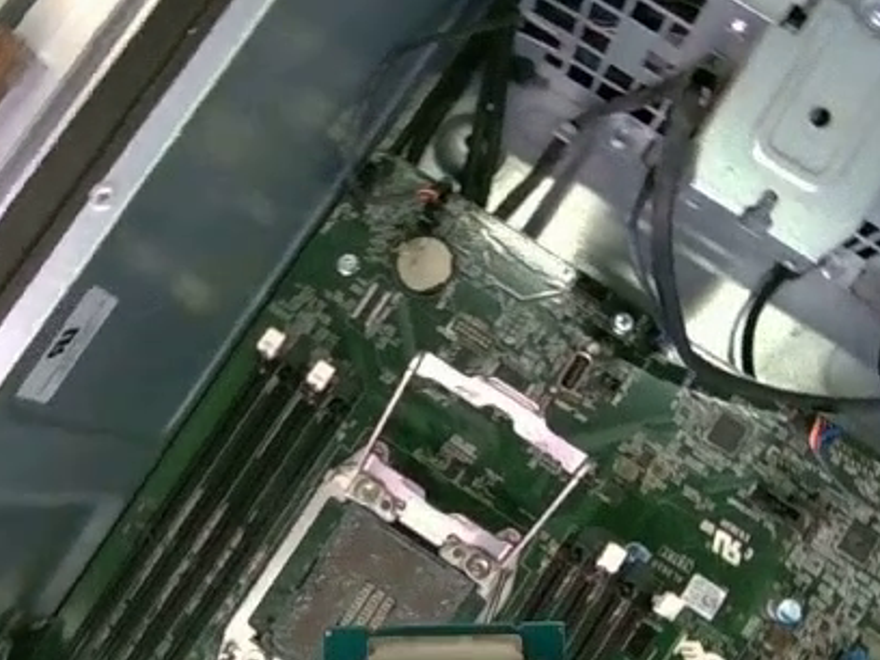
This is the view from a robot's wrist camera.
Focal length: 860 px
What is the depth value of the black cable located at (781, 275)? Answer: It's roughly 31.3 cm from the lens.
